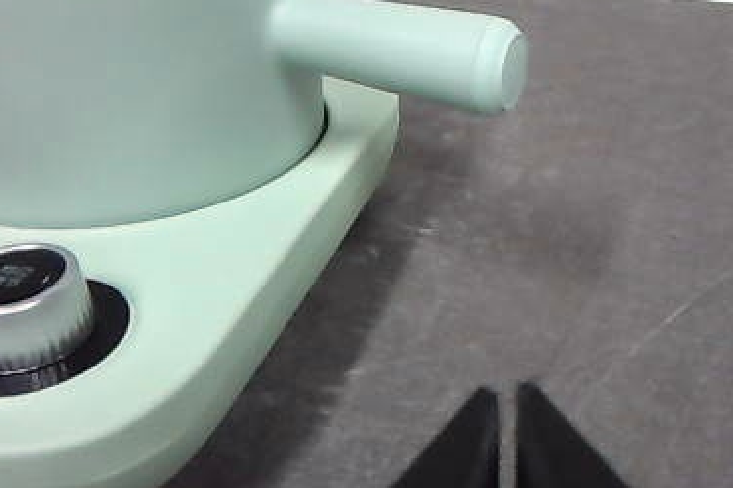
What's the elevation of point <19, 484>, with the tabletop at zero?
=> 46 mm.
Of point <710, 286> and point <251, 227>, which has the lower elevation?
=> Point <710, 286>.
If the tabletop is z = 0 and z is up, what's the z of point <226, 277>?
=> 56 mm.
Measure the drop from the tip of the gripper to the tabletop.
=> 130 mm.
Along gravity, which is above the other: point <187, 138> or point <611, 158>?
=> Point <187, 138>.
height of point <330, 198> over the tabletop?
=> 53 mm.
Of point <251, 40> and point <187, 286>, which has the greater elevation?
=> Point <251, 40>.
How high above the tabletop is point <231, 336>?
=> 53 mm.
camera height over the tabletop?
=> 219 mm.
